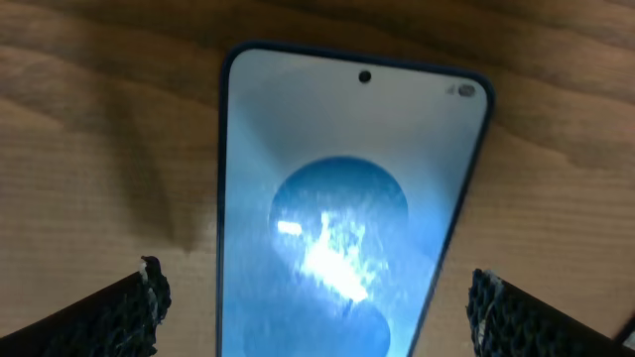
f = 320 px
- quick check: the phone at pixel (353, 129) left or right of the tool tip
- That's right.
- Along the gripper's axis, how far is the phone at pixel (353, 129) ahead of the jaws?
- Something like 1 inch.
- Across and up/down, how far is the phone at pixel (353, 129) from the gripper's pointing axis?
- It's 0.4 inches right and 1.7 inches up.
